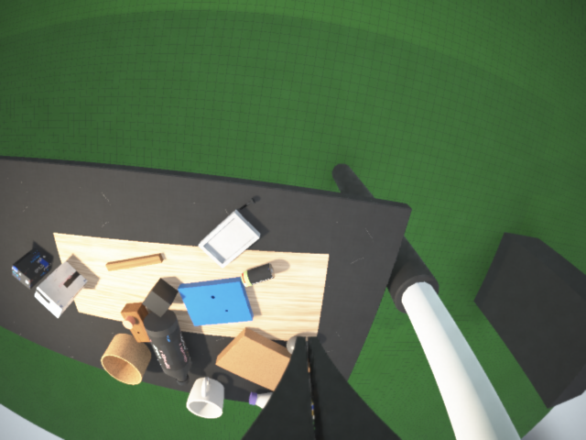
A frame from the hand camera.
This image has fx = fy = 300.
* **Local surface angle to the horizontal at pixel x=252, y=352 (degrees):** 0
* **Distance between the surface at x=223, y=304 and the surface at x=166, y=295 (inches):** 4.1
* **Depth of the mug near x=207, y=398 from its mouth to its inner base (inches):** 2.5
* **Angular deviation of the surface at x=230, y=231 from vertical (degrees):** 90
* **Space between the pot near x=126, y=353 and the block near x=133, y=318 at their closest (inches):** 1.2
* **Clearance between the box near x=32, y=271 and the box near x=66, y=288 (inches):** 1.3
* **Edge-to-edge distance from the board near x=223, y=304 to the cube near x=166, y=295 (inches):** 0.4
